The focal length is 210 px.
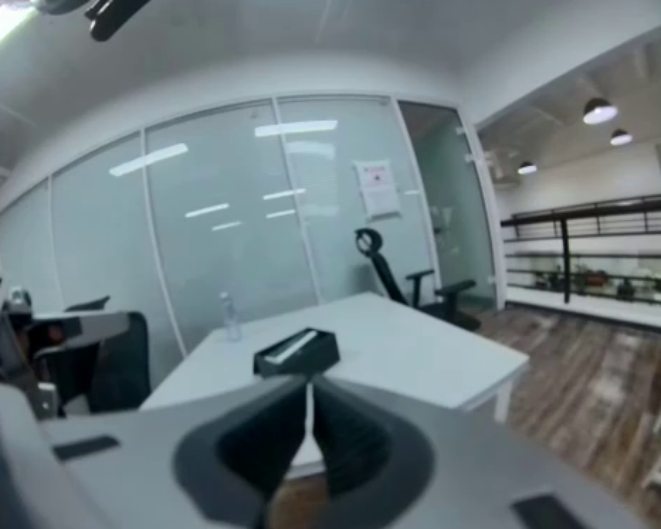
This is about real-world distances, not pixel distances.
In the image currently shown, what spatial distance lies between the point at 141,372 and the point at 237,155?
1499 mm

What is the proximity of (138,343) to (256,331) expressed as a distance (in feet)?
1.793

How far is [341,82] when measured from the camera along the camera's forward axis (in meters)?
1.617

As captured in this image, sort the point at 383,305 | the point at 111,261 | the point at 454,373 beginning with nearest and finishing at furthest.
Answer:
the point at 454,373 → the point at 383,305 → the point at 111,261

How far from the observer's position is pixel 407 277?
1.634 metres

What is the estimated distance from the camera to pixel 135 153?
1.204 m

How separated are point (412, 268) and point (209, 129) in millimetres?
1987

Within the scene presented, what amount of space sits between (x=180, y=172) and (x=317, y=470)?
1835mm

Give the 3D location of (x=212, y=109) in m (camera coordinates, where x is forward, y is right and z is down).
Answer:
(1.351, -0.915, -1.256)

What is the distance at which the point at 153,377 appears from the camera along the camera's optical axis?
1.251 metres

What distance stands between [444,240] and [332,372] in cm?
193.7

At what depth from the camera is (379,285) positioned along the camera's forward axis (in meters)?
1.691

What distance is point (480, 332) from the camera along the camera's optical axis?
5.989ft

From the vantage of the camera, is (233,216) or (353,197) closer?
(233,216)

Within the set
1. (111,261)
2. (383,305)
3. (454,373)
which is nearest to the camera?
(454,373)

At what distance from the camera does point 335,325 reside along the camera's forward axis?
0.887m

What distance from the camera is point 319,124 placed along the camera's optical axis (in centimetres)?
157.1

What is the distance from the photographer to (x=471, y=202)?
2081 mm

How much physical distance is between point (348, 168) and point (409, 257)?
88.0 centimetres

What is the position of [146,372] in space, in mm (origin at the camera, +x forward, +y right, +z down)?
(625, -739, 437)

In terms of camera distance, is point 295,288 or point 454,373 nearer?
point 454,373

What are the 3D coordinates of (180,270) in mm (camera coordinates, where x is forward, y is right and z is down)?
(1321, -1071, 33)

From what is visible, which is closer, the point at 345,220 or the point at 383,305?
the point at 383,305
